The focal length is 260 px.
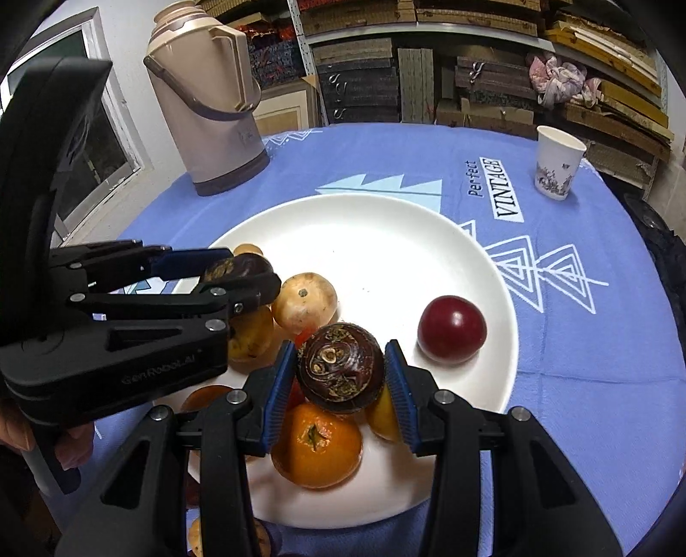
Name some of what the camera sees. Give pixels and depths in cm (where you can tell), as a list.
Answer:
- orange persimmon (316, 446): 9.9 cm
- white plate (386, 240): 22.5 cm
- red plum (452, 329): 12.9 cm
- beige thermos jug (215, 103): 30.0 cm
- paper cup (558, 163)

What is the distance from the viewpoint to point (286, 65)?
40.34 inches

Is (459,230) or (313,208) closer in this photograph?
(459,230)

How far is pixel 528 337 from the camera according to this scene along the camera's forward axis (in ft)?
0.497

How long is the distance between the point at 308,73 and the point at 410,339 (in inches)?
55.67

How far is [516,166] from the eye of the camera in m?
0.307

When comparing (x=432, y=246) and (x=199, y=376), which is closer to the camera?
(x=199, y=376)

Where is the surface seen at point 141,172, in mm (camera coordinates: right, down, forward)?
(-1041, -579, 1002)

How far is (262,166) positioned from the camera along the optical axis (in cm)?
43.1

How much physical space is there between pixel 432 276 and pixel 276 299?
0.116 metres

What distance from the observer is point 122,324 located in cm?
6.1

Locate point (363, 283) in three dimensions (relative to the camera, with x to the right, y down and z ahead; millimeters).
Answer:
(19, 1, 206)

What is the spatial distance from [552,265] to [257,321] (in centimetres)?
25.3

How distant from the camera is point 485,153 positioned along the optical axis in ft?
1.129

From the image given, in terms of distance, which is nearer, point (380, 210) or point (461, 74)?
point (380, 210)

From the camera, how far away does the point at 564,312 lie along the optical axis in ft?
0.504

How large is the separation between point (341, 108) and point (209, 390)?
4.564 ft

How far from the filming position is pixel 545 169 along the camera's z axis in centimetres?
23.4
